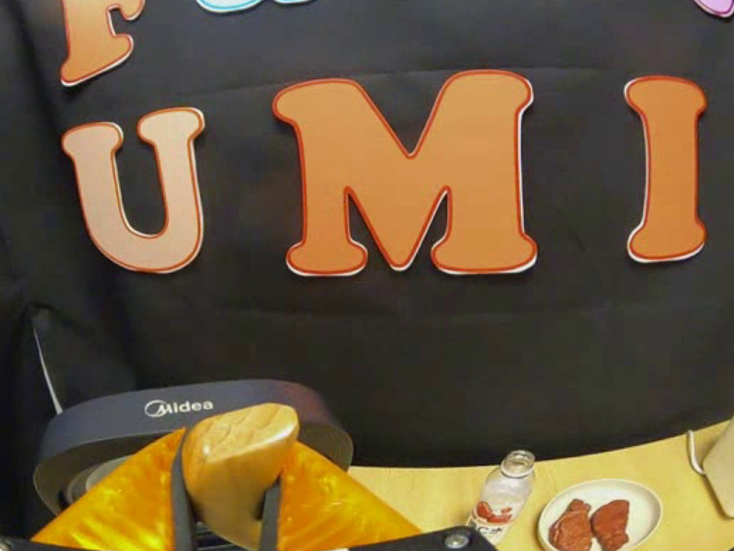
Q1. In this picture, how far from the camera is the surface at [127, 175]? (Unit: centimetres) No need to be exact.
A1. 67

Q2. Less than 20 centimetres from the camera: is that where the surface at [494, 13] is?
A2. No.

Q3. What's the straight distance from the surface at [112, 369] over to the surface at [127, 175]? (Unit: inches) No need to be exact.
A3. 21

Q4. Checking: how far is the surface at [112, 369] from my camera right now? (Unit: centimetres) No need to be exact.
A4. 90

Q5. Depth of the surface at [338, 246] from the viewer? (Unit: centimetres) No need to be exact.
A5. 65

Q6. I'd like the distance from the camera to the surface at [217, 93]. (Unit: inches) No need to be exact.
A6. 24

